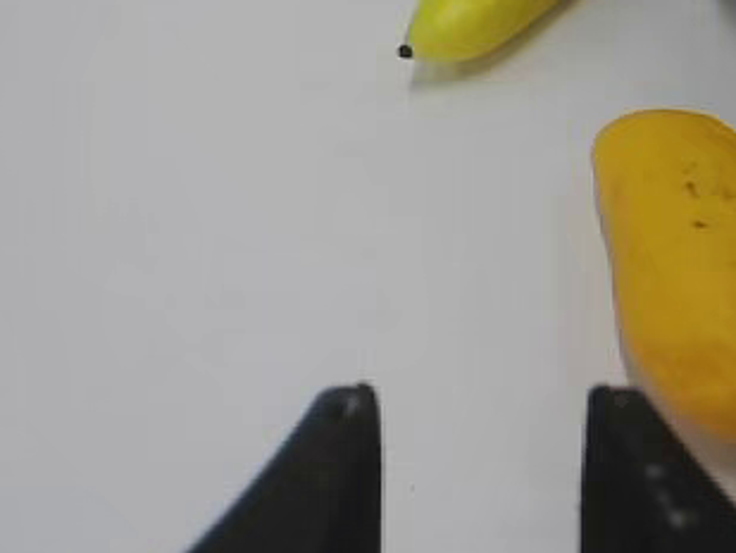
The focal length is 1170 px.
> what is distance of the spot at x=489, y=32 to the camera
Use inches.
16.5 inches from the camera.
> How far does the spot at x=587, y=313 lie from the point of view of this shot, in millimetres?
Looks like 378 millimetres.
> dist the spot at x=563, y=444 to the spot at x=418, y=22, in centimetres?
Best guess: 16.1 centimetres.
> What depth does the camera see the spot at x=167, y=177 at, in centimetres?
Depth: 42.2 centimetres.
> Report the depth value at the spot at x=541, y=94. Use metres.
I'd estimate 0.428 metres.
